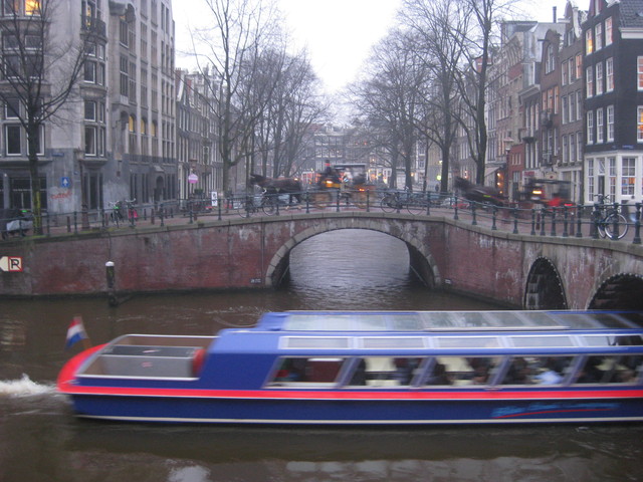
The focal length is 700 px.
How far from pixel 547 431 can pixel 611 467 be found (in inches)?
56.8

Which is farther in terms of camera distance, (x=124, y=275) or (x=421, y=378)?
(x=124, y=275)

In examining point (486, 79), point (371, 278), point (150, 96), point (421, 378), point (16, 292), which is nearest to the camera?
point (421, 378)

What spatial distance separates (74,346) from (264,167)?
1246 inches

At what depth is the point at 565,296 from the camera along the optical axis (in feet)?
61.1

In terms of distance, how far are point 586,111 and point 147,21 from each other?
28.7 meters

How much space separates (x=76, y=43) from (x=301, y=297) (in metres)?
17.7

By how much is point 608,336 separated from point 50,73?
2871 centimetres

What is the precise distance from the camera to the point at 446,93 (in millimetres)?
36125

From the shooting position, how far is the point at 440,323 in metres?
13.5

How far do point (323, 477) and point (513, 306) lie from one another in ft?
41.5

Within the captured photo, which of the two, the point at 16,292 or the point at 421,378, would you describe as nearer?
the point at 421,378

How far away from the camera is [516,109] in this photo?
2039 inches

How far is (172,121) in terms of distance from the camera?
54406 millimetres

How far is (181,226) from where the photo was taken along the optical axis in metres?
26.4

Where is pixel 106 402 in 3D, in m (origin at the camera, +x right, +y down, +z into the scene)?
(-3.84, 2.89, 12.49)

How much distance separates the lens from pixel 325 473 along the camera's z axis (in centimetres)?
1148

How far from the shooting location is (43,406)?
46.4ft

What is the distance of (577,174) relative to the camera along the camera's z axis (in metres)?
37.4

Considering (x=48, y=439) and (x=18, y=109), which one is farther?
(x=18, y=109)

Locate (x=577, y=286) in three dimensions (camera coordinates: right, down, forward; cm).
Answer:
(654, 117, 1784)

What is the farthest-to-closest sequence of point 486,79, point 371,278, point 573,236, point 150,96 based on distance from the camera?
point 150,96, point 486,79, point 371,278, point 573,236

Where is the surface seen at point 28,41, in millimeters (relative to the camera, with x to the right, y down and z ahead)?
(-12312, -8384, 29312)
